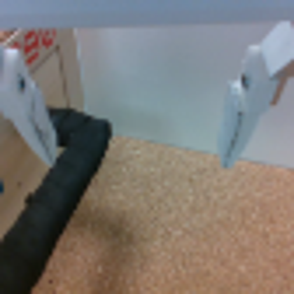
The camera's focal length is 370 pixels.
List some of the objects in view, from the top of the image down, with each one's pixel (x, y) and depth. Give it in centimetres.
1. wooden box: [50, 54]; 34.6 cm
2. black foam tube: [29, 243]; 22.2 cm

